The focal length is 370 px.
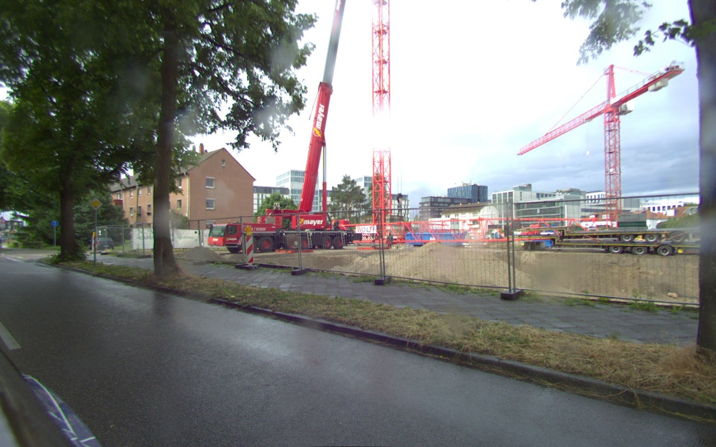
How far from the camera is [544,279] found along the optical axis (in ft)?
89.1

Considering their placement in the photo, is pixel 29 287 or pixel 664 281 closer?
pixel 29 287

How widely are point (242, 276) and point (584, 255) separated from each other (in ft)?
88.7

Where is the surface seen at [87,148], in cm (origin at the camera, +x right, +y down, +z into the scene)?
(-1291, -348, 1810)

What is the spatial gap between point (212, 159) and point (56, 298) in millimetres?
42952

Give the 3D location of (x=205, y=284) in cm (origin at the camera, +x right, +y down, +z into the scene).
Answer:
(-397, 164, 1005)

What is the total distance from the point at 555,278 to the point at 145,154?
27981mm

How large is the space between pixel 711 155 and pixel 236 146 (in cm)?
1237

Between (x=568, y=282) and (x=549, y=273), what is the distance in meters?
1.46

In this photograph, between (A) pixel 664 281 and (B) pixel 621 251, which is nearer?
(A) pixel 664 281

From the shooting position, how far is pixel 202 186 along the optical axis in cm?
4778

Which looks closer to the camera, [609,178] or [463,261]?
[463,261]

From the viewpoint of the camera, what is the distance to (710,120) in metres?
3.52

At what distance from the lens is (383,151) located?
183ft

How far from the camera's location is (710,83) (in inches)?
140

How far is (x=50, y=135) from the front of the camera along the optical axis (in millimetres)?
20947

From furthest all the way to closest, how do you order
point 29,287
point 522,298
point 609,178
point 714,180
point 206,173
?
point 609,178, point 206,173, point 522,298, point 29,287, point 714,180

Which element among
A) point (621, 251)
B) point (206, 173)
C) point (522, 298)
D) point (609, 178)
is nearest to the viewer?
point (522, 298)

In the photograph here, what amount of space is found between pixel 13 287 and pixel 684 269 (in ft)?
109

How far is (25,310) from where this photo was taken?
281 inches

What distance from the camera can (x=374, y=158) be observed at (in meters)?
57.1

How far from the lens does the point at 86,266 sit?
17.0 m

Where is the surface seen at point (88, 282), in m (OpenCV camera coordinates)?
(-8.40, 1.88, 11.85)
